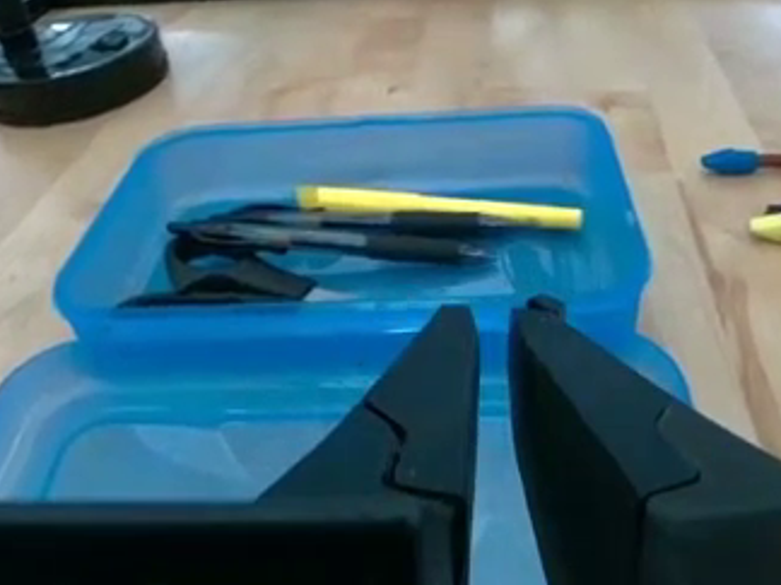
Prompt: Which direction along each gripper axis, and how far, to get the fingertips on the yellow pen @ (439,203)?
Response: right 0.003 metres; down 0.069 metres; forward 0.232 metres

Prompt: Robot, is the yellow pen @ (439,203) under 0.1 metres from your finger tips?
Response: no

